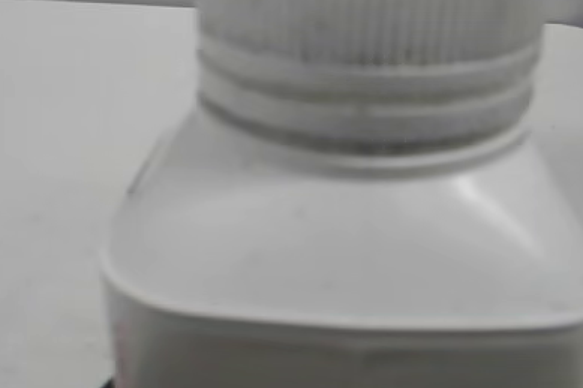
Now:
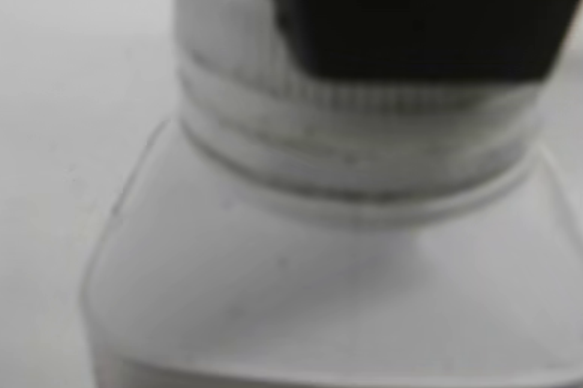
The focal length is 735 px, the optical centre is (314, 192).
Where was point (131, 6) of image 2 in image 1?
out of view
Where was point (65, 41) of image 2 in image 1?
out of view
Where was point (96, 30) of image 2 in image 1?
out of view
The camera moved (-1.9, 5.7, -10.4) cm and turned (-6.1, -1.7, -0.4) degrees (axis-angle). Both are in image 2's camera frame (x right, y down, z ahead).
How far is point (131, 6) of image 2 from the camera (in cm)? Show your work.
In image 1: out of view, so can't triangulate
Depth by eye: about 40.9 cm
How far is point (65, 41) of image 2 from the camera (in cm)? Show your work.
In image 1: out of view, so can't triangulate
Depth by eye: about 36.5 cm
